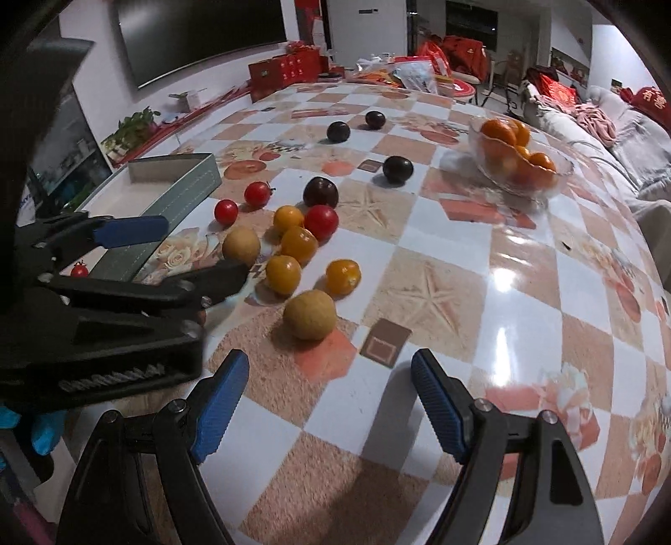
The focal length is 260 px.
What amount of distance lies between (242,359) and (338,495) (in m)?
0.077

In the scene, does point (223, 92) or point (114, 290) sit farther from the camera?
point (223, 92)

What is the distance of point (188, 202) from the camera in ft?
0.670

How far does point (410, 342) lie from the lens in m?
0.128

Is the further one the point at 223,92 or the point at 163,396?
the point at 223,92

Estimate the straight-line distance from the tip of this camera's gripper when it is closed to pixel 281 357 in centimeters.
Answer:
2.6

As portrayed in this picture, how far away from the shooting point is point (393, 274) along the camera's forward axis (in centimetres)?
15.3

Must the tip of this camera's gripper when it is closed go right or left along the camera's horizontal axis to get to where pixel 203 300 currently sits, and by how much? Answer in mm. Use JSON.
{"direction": "left", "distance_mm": 56}

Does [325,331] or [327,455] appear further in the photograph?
[325,331]

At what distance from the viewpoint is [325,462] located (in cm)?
9.7

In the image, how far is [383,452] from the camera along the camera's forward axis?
0.098m

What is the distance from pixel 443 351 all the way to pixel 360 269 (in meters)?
0.069

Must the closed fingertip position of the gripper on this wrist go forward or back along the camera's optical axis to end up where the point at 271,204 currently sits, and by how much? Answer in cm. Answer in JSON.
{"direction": "forward", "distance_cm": 7.5}

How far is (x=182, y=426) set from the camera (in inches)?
2.46

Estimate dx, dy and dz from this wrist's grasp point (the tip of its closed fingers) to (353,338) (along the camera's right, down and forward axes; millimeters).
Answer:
(12, -9, 3)

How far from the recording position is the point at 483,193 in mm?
198

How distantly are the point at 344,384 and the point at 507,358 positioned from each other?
0.302ft

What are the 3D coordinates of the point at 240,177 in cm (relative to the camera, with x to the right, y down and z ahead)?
(-9.2, -11.3, 23.9)

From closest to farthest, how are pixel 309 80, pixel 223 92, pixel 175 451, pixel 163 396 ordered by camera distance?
1. pixel 175 451
2. pixel 163 396
3. pixel 223 92
4. pixel 309 80

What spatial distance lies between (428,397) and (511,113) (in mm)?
3201

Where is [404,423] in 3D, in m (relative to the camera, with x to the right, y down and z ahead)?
(0.035, 0.064, 0.105)

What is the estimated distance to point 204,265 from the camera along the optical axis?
17.3 cm

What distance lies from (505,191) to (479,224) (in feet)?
0.255

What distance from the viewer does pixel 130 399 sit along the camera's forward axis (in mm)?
114

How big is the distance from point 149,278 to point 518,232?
0.303m

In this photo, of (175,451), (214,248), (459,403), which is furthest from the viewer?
(214,248)

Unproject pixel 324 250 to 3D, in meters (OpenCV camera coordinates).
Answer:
(-0.003, -0.024, 0.169)
